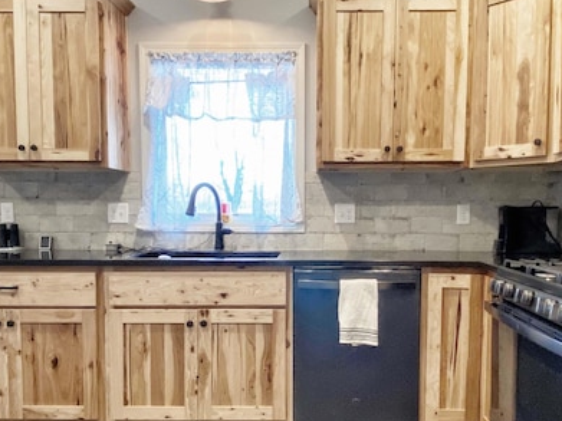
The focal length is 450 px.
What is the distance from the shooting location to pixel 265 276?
219 centimetres

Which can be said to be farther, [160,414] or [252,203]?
[252,203]

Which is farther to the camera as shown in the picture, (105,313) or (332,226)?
(332,226)

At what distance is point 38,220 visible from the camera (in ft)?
9.02

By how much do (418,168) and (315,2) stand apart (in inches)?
42.7

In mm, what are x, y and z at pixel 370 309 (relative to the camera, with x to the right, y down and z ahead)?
(427, 475, 2119)

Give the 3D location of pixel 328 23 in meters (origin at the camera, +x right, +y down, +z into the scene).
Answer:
(0.25, -0.97, 2.34)

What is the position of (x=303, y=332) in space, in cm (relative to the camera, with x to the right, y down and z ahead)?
(11, 60, 217)

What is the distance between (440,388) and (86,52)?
8.15 ft

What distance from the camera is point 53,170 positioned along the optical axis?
8.80 ft

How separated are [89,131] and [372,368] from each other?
1.89m

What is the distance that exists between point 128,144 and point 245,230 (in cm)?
87

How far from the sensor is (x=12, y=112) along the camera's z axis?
2.41 meters

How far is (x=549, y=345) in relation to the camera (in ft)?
4.63

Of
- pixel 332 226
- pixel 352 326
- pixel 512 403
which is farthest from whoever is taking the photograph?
pixel 332 226

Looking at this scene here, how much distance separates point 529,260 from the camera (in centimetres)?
207

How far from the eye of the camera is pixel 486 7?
7.42 ft

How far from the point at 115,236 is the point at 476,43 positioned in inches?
90.2

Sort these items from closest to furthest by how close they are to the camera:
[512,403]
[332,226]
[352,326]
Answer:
[512,403] < [352,326] < [332,226]

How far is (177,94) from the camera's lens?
2.71 metres

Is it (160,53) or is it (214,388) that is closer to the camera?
(214,388)

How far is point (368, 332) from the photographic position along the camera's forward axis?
212 cm

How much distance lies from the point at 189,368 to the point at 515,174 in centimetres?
213
